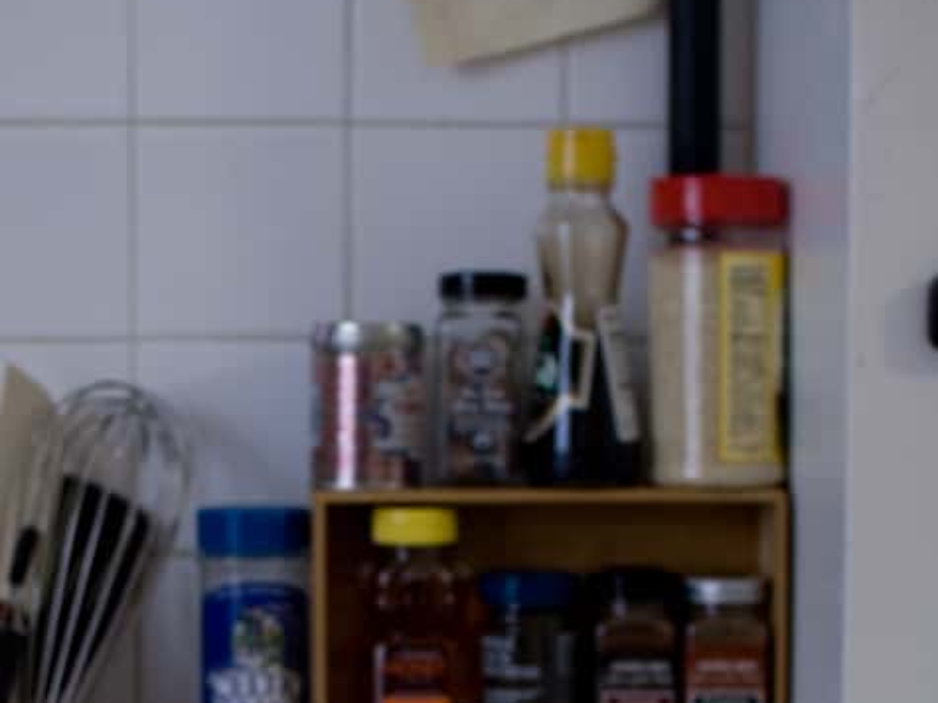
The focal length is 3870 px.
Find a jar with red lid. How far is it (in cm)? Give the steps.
Position in the image: (717, 328)
Endpoints: (717, 174), (717, 484)
Apparent span = 484 - 174 = 310 px
True span ≈ 15.2 cm
Distance = focal length × true span / apparent span = 3870 × 15.2 / 310 = 189.8 cm
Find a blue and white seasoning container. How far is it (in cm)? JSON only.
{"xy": [255, 654], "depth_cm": 189.3}
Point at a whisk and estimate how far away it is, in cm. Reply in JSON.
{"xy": [95, 559], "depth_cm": 190.2}
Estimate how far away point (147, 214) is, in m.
1.970
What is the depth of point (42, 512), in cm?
189.6
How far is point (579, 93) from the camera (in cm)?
197.1
